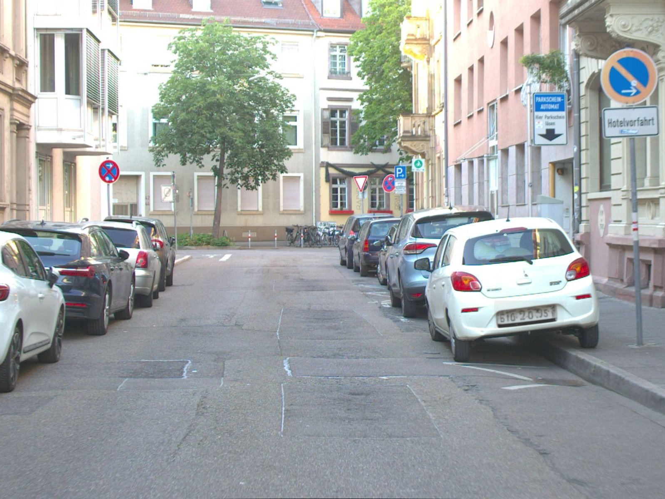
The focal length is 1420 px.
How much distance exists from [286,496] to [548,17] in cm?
2494

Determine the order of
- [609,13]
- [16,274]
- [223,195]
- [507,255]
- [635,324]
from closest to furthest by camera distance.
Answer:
[16,274] < [507,255] < [635,324] < [609,13] < [223,195]

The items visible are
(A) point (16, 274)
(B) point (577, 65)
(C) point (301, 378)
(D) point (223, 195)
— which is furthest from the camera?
(D) point (223, 195)

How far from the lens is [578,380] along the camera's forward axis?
14498 mm

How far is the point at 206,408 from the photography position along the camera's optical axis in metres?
11.7

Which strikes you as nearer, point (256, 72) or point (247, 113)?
point (256, 72)

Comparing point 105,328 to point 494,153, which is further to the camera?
point 494,153

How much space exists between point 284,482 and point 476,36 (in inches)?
1441

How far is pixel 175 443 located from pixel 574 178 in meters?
20.9

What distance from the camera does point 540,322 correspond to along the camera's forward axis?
49.5 feet

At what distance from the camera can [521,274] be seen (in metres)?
15.1

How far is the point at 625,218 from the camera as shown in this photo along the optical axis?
81.3 ft

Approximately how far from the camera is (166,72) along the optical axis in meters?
76.8

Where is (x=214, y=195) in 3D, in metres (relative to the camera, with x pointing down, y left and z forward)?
(-2.96, 6.47, 78.26)

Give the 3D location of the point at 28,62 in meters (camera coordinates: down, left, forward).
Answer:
(-4.32, 7.06, 32.99)

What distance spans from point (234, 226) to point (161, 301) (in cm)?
5353

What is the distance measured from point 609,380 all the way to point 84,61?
27361 millimetres

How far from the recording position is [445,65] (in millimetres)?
52806

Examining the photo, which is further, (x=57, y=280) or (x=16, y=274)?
(x=57, y=280)

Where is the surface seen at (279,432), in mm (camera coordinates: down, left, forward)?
(1311, 385, 10301)

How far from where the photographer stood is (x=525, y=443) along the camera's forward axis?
1012 centimetres

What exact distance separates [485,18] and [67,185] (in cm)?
1337

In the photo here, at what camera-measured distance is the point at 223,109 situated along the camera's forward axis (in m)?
71.0
